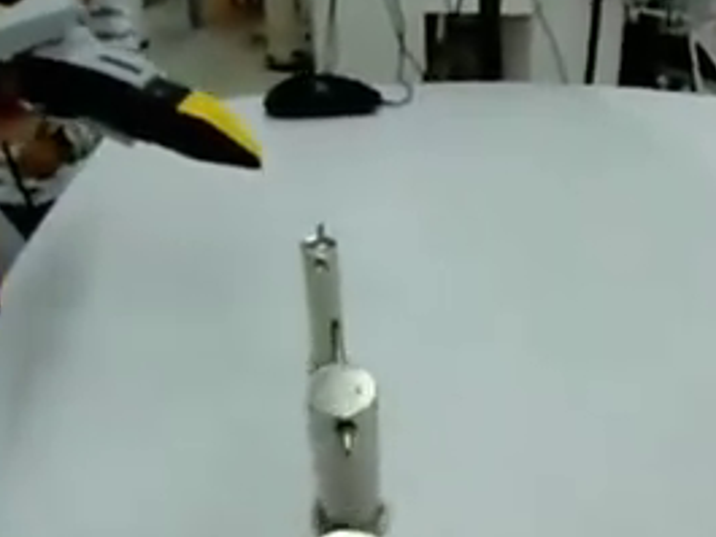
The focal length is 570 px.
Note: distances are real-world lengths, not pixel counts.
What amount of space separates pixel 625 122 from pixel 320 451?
50.2cm

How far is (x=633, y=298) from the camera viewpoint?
0.282m

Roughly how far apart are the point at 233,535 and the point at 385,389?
0.088m

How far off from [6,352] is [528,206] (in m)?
0.326

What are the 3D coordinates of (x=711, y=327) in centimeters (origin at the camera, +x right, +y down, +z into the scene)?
(18.6, 2.7, 25.9)

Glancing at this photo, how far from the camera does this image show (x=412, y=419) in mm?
220

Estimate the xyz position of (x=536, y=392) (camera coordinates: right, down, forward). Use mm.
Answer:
(75, 51, 229)

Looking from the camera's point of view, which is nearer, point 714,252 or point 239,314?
point 239,314

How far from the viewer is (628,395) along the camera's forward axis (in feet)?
0.736

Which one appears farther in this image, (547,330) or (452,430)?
(547,330)

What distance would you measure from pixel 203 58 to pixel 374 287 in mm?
4418

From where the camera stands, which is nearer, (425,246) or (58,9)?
(58,9)

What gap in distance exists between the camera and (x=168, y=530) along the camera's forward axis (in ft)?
0.581

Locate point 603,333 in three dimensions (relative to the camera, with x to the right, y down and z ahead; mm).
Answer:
(119, 29, 259)

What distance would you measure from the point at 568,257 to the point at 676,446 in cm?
13.9

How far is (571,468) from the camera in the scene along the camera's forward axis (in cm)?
19.5

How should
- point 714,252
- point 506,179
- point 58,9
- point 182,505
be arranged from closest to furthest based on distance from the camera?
point 182,505, point 58,9, point 714,252, point 506,179

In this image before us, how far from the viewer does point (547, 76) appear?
1997mm

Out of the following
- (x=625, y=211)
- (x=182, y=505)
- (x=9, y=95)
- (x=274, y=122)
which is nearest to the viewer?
(x=182, y=505)

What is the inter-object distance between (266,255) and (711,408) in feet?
0.808

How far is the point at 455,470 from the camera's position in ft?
0.649

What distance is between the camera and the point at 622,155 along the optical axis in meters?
0.450

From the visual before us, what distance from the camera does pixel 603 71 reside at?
1986mm
